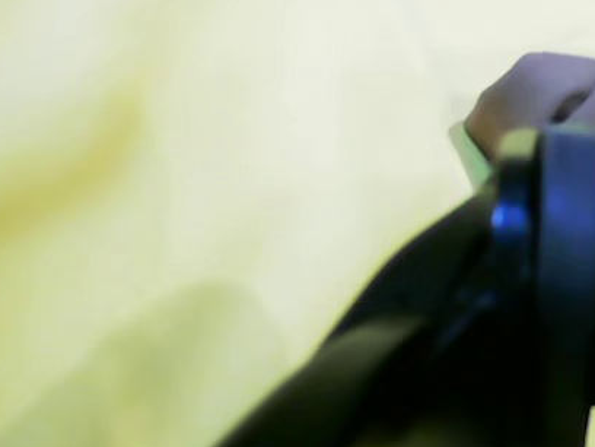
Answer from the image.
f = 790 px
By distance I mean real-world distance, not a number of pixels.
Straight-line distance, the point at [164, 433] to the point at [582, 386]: 11.9 centimeters.
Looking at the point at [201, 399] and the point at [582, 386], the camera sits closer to the point at [582, 386].
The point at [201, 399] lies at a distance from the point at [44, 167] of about 6.5 centimeters.
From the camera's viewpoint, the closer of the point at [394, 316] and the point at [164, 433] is the point at [394, 316].
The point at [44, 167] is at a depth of 21.2 centimeters.
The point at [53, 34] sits 22.7 centimeters from the camera.
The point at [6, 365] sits 19.1 centimeters from the camera.
